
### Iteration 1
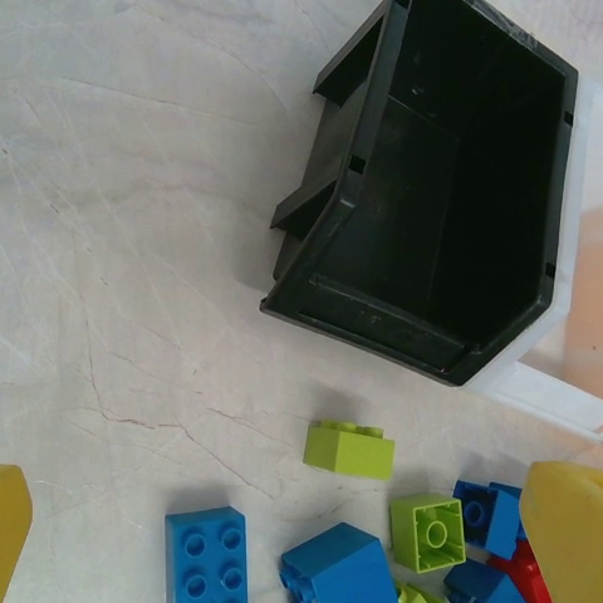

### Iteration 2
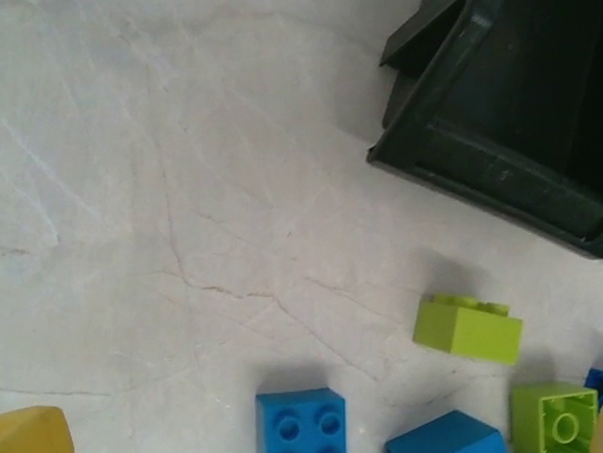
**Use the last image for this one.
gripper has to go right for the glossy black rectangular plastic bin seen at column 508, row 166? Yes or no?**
Yes.

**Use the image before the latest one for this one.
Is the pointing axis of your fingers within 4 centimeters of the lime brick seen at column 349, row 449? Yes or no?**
No.

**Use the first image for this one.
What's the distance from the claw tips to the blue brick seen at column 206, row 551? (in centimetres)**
13.5 centimeters.

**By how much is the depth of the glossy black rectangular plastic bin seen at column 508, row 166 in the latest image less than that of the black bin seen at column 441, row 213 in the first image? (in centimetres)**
11.0 centimeters.

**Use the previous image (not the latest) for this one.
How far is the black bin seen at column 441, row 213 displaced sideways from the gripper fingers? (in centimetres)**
Right by 10.8 centimeters.

